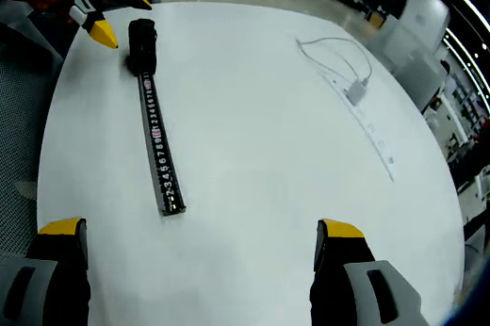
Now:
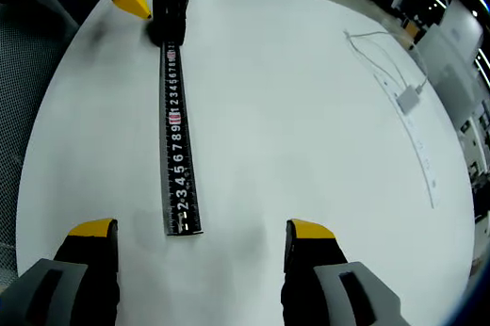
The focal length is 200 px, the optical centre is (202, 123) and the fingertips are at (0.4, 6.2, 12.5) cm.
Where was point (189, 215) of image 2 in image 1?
[175, 198]
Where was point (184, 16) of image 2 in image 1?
[154, 50]
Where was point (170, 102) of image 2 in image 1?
[151, 121]
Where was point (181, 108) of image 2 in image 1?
[160, 125]
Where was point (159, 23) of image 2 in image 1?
[135, 57]
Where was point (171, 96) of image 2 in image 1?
[151, 117]
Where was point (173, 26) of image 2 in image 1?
[147, 58]
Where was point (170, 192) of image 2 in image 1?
[160, 185]
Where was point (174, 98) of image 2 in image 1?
[154, 118]
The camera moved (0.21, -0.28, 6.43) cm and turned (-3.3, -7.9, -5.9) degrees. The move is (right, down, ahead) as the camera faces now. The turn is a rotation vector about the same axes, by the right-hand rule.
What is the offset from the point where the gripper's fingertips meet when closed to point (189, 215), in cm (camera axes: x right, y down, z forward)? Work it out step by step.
In image 1: (175, 198)
Lens distortion: small
With the camera's turn undone = (175, 198) rotated by (3.3, 7.9, 5.9) degrees = (196, 183)
Disparity in y = 183 - 215 = -32 px
Pixels from centre = 183 - 123 = 60 px
Depth = (focal length × move down - pixels from centre × move ahead) / disparity = (200 × (-0.28) - 60 × 6.43) / (-32) = (-56 - 385.8) / (-32) = -441.8 / (-32) = 13.8 cm
Right of the camera ≈ -0.9 cm
Down from the camera ≈ 6.9 cm
Offset = (right, down, depth) - fingertips = (-0.9, 6.9, 13.8) - (0.4, 6.2, 12.5) = (-1.3, 0.7, 1.3) cm
Would the fingertips close on that exact spot? maybe
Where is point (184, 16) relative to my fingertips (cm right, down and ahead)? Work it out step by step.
In image 1: (154, 50)
Lens distortion: too large to triangulate
Estimated depth ≈ 23.3 cm
Right of the camera ≈ -2.3 cm
Down from the camera ≈ -14.0 cm
Offset = (right, down, depth) - fingertips = (-2.3, -14.0, 23.3) - (0.4, 6.2, 12.5) = (-2.7, -20.2, 10.8) cm
Would the fingertips close on that exact spot? no
